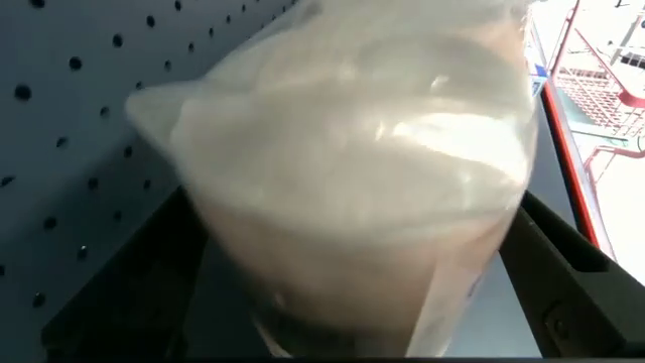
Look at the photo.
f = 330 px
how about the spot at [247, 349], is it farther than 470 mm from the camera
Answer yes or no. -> no
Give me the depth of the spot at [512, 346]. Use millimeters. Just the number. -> 206
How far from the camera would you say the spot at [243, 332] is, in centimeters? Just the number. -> 21.4
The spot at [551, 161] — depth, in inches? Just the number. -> 12.1
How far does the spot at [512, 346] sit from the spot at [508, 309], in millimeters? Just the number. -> 25
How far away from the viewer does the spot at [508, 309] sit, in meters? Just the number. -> 0.222
